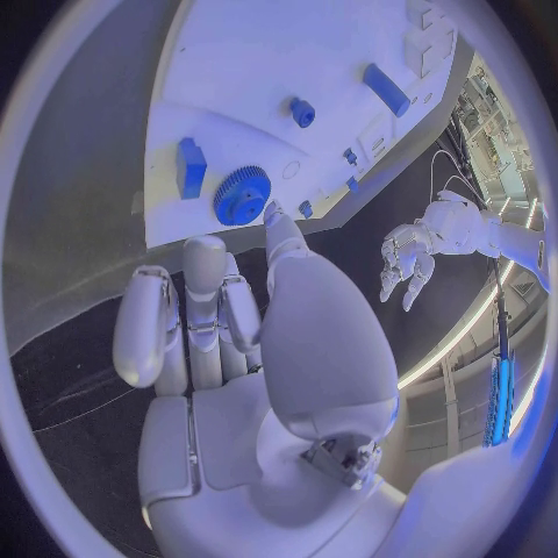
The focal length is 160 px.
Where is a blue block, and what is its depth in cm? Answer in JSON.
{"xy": [191, 167], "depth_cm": 6.7}
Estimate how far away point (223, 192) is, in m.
0.12
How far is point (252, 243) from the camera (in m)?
0.28
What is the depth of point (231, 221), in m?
0.15
